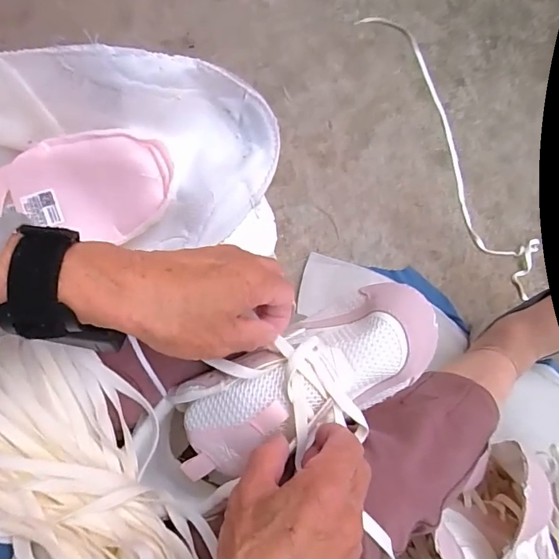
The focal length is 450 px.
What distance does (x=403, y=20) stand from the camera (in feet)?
2.92

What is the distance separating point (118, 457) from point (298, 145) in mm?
618

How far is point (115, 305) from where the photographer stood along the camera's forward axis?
0.22 meters

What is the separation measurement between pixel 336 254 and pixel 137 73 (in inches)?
19.50

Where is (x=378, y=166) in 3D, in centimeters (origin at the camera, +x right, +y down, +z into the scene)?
(17.5, -19.9, 79.1)

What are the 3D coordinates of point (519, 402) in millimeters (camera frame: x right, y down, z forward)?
(334, 171, 624)

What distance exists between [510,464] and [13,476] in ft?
1.44

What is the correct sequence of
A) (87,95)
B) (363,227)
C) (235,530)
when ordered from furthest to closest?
(363,227) → (87,95) → (235,530)

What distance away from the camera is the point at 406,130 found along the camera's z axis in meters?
0.81

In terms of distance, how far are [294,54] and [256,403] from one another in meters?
0.77

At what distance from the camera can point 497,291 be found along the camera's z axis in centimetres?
70.1

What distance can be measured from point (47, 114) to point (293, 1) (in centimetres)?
75.1

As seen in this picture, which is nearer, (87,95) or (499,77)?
(87,95)

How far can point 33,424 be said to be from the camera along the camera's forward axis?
0.28m

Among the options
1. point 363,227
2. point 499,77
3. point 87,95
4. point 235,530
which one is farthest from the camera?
point 499,77

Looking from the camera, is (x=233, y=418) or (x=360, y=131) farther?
(x=360, y=131)

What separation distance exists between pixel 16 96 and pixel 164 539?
0.31 meters

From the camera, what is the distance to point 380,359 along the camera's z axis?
31.3 centimetres

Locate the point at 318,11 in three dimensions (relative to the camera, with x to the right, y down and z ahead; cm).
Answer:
(7.8, -53.6, 89.8)

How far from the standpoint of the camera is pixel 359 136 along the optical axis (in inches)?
31.65

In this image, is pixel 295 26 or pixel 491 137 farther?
pixel 295 26

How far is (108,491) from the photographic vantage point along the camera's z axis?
0.945ft

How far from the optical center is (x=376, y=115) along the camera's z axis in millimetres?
822
